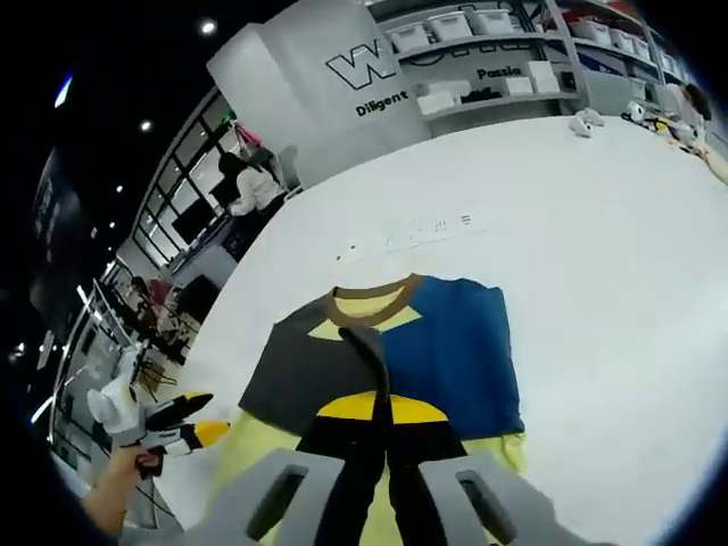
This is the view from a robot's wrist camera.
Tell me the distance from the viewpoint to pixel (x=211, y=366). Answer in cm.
Its depth is about 39.3 cm.
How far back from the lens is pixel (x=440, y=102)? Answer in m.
I'd estimate 1.380 m.
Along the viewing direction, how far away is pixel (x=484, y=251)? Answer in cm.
I'd say 28.6 cm.
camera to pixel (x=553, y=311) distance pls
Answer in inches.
The depth is 7.5 in.
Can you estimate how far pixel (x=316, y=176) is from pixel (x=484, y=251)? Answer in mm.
My estimate is 943 mm.
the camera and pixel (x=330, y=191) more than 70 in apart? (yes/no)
no
